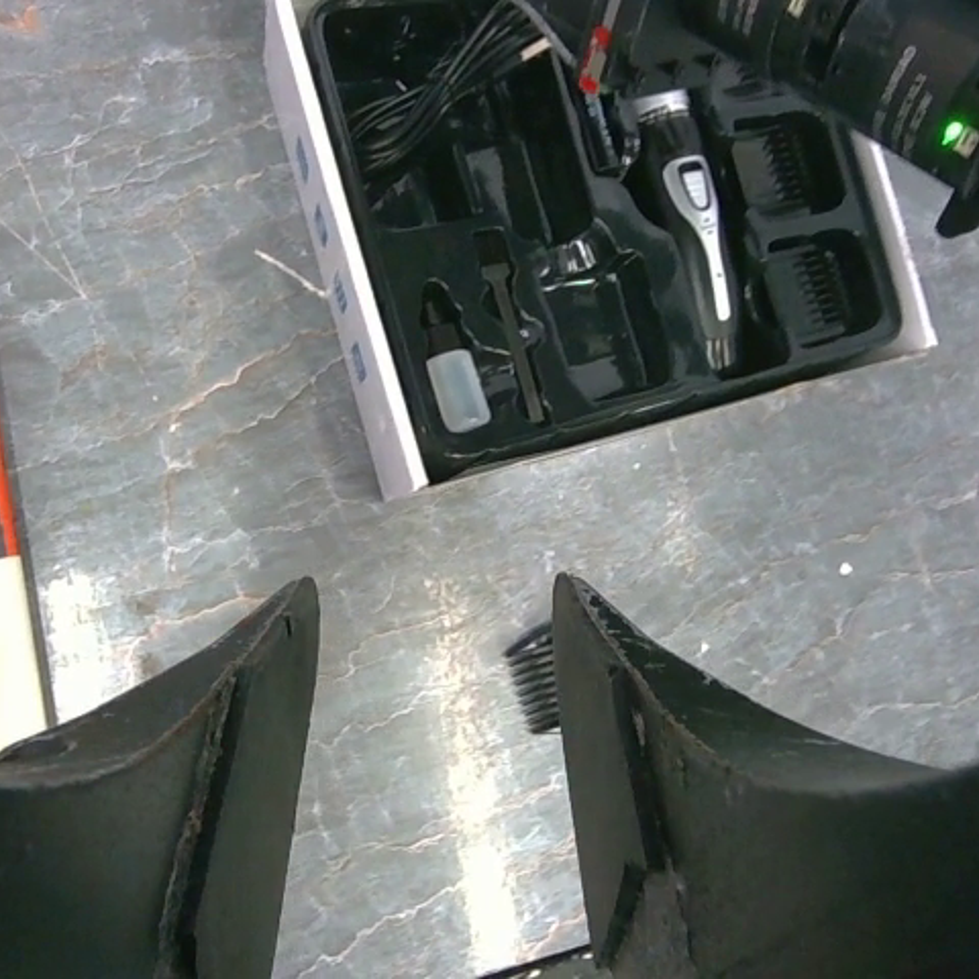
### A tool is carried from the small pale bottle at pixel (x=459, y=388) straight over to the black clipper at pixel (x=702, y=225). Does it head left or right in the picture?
right

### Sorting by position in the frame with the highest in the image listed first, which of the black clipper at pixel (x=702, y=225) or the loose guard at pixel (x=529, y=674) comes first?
the black clipper

